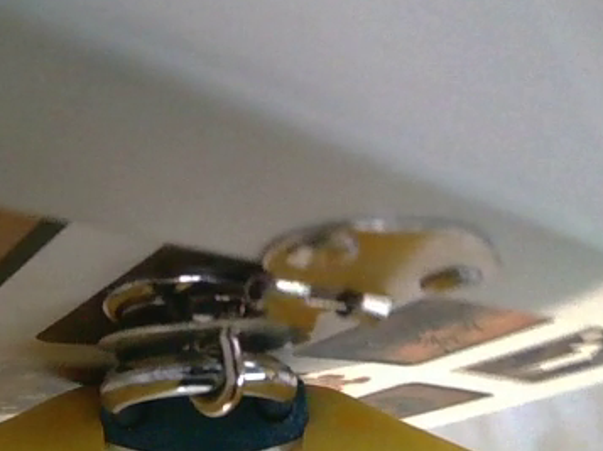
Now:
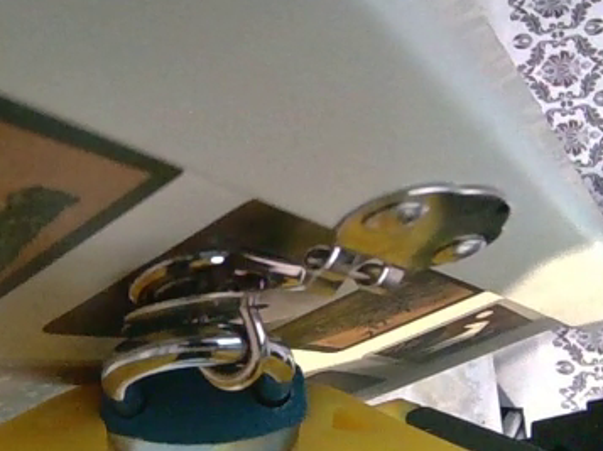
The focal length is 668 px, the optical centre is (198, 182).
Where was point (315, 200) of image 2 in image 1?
moved
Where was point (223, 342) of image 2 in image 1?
moved
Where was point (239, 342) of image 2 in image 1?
moved
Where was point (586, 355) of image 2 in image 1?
out of view
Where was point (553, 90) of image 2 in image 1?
out of view
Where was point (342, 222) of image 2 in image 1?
moved
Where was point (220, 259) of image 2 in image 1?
moved
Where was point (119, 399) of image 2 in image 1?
on the gripper
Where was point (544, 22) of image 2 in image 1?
out of view
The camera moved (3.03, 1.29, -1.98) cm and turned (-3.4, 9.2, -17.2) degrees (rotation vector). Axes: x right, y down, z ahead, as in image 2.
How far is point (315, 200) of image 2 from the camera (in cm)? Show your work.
Same point in image 1: it moved, so can't triangulate
Depth by eye ≈ 6.7 cm
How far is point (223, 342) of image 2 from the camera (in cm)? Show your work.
Same point in image 1: it moved, so can't triangulate
Depth by eye ≈ 7.0 cm
